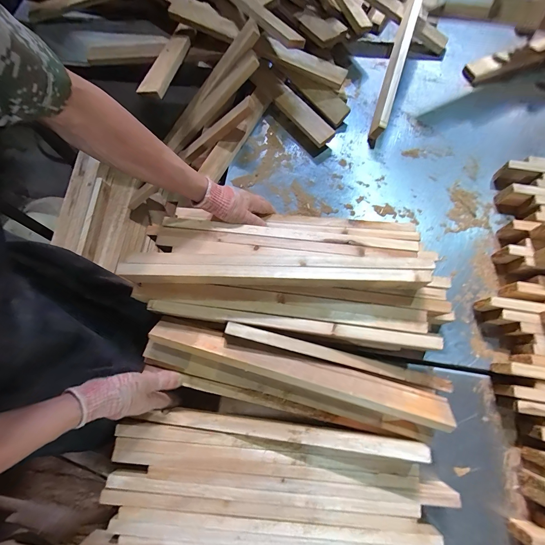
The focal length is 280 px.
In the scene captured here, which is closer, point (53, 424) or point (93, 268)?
point (53, 424)

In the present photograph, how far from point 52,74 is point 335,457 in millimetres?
639

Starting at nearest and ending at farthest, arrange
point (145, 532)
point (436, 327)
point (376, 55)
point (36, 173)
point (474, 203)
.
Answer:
1. point (145, 532)
2. point (436, 327)
3. point (474, 203)
4. point (376, 55)
5. point (36, 173)

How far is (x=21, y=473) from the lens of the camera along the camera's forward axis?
3.493ft

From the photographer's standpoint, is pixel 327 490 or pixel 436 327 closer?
pixel 327 490

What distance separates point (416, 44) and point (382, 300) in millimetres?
795

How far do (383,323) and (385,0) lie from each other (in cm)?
91.2

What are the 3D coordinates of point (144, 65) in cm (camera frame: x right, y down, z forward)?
(-39.2, -63.3, 85.7)

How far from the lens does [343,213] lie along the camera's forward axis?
64.4 cm

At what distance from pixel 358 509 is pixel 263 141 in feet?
2.501

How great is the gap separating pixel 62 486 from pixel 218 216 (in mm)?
1262

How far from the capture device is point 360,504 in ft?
1.437

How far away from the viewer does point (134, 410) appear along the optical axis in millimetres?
446

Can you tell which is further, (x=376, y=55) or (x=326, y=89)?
(x=376, y=55)

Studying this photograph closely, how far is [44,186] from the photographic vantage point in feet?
5.241

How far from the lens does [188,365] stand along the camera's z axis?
48.6cm

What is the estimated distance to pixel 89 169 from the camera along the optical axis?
862 millimetres

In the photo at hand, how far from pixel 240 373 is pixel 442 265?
47.9cm

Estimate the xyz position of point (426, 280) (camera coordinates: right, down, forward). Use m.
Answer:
(0.241, 0.012, 0.440)

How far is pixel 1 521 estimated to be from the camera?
84.2 centimetres

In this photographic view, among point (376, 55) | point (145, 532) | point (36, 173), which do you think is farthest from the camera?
point (36, 173)

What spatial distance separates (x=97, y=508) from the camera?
38.56 inches

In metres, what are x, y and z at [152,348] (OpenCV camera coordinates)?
(-0.209, 0.132, 0.487)
